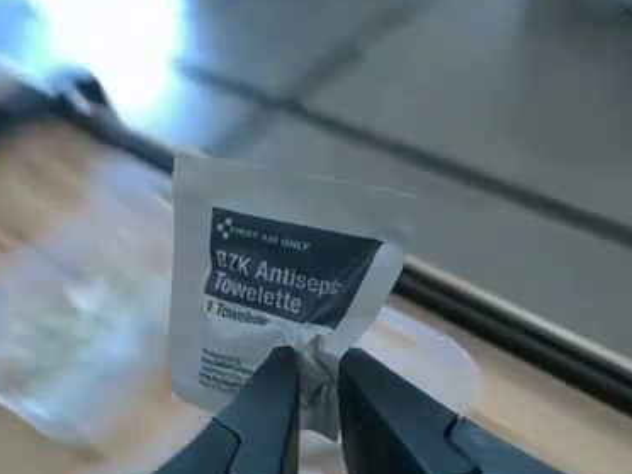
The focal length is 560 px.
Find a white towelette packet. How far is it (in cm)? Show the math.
Location: (272, 287)
Edges: (173, 279), (375, 317)
Apparent span = √((375 - 173)² + (317 - 279)²) = 206 px
Physical span ≈ 4.4 cm
Distance = focal length × physical span / apparent span = 560 × 4.4 / 206 = 12.0 cm
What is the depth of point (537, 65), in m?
2.17
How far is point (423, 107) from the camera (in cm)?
207.9
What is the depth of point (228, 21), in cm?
270.7
